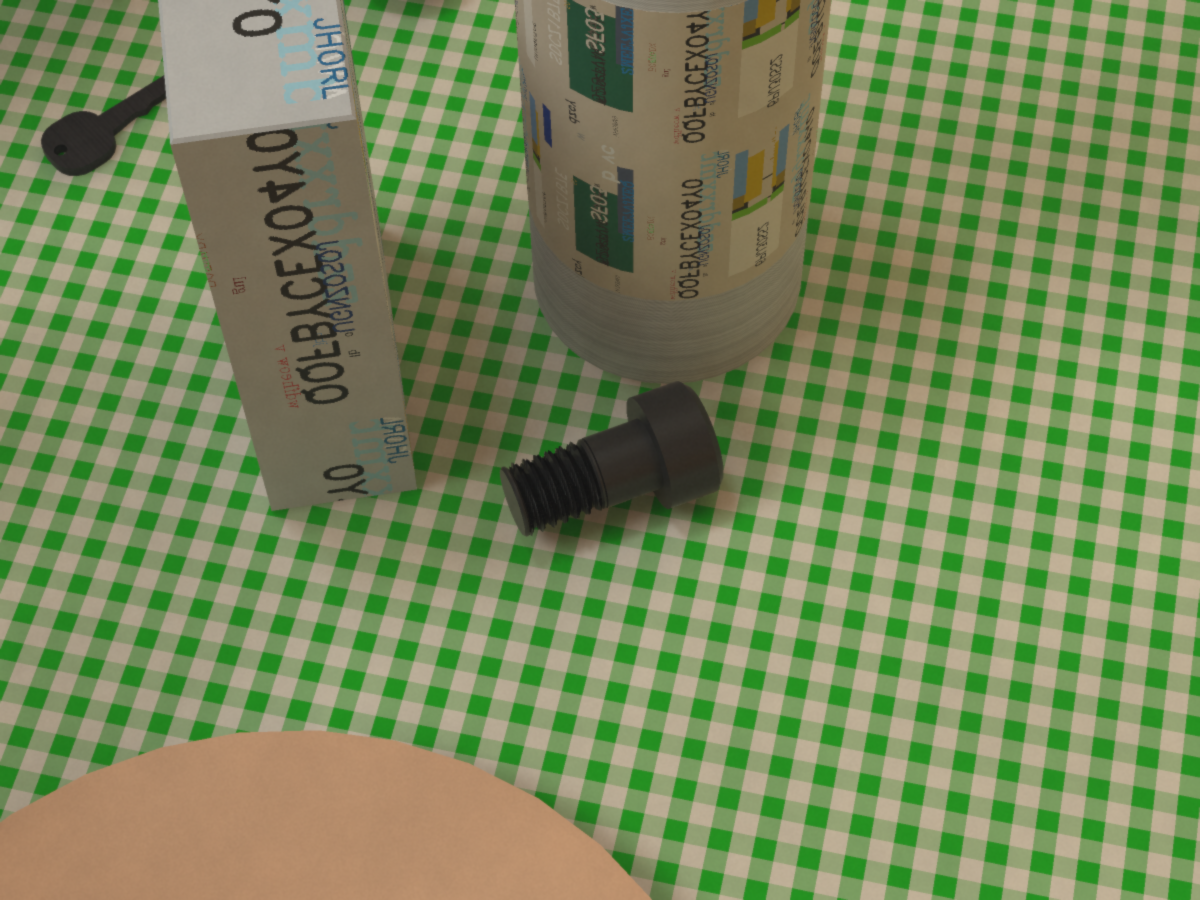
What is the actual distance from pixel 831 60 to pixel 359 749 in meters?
0.263

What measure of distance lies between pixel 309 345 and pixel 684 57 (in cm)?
11.4

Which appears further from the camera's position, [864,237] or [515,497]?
[864,237]

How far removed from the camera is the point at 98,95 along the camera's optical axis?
0.685 meters

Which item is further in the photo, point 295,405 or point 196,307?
point 196,307

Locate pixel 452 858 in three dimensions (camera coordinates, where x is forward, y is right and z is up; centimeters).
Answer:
(54.7, -3.5, -9.8)

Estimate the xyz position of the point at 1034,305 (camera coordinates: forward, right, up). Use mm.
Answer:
(641, 122, 40)

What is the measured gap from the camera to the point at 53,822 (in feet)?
1.807

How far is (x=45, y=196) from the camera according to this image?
2.184 ft

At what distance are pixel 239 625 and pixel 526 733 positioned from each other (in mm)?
81

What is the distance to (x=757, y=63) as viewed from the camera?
523 mm

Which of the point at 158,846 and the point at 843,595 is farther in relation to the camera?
the point at 843,595

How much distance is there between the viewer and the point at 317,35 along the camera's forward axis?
0.491 m

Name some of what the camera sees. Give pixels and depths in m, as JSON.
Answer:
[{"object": "bolt", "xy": [621, 463], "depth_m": 0.588}]

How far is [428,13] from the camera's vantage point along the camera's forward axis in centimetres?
70.0

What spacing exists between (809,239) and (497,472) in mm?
116

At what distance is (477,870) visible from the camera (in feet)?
1.789

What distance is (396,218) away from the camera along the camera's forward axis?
0.660 meters
